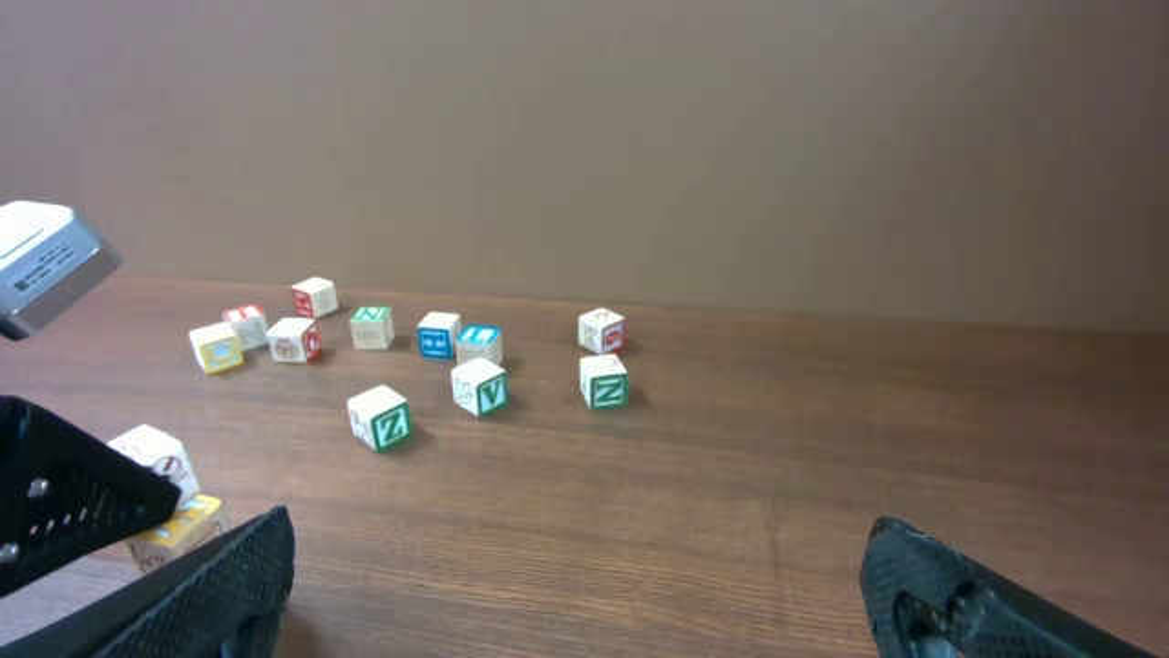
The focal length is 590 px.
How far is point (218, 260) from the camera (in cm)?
68.5
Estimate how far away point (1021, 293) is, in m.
0.58
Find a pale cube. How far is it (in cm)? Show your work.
Position in the image: (477, 377)
Edges: (453, 391), (507, 383)
Apparent size = √((507 - 453)² + (391 - 383)²) = 55 px
Actual size ≈ 4.1 cm
Depth = focal length × actual size / apparent size = 590 × 4.1 / 55 = 44.0 cm
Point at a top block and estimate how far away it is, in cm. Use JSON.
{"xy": [603, 326], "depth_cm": 52.4}
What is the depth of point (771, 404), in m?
0.47
